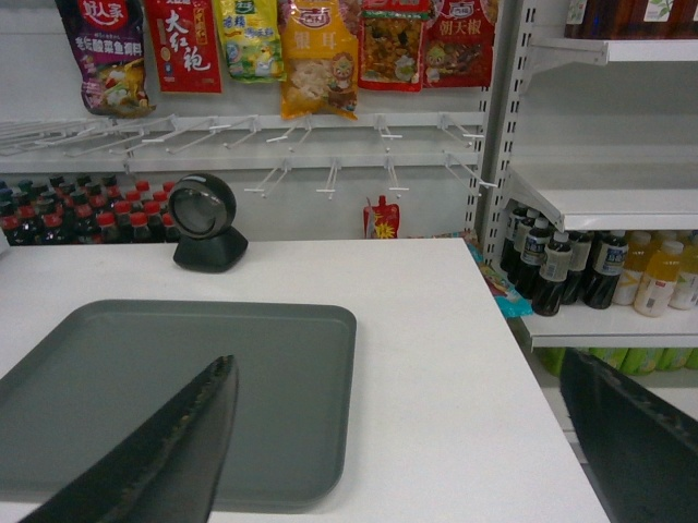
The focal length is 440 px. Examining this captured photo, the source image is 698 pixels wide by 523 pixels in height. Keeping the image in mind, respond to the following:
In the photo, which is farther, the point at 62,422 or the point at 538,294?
the point at 538,294

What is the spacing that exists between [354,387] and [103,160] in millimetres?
985

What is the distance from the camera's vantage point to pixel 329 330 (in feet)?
1.700

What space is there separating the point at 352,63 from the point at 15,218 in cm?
79.7

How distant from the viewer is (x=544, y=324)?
1.022 meters

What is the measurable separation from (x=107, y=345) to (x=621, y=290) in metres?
1.089

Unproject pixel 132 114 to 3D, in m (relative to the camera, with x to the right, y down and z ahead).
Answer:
(-0.519, -0.356, 0.997)

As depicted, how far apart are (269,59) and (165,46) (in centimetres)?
22.7

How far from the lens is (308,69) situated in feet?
3.153

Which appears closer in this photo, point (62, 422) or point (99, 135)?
point (62, 422)

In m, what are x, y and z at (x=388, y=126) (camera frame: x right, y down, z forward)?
(0.076, -0.352, 1.075)

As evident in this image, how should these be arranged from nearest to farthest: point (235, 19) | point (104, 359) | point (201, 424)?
point (201, 424)
point (104, 359)
point (235, 19)

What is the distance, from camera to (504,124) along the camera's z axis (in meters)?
1.093

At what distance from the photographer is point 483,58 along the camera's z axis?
3.142 feet

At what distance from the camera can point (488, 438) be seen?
393 millimetres

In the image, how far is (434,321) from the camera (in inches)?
21.26

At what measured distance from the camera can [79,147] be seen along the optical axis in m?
1.072
